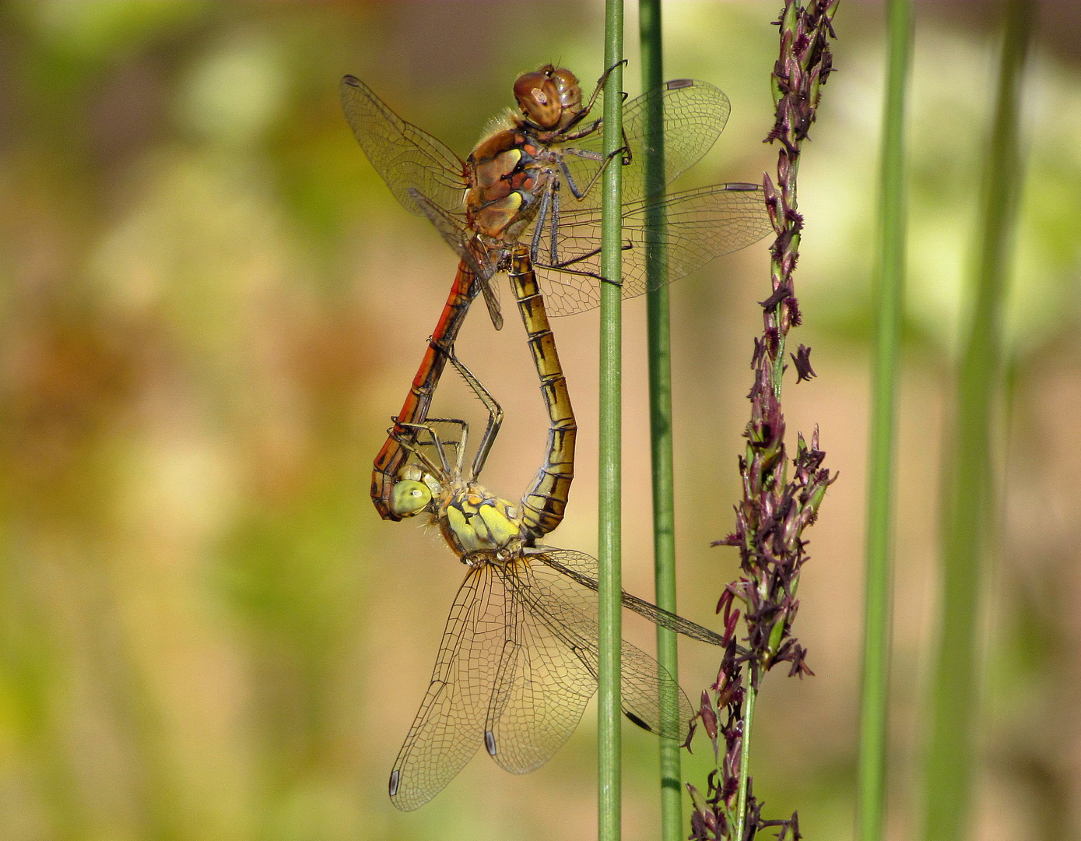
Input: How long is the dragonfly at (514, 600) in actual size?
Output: ~5.5 centimeters
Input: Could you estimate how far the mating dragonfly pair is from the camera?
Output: ~11.1 centimeters
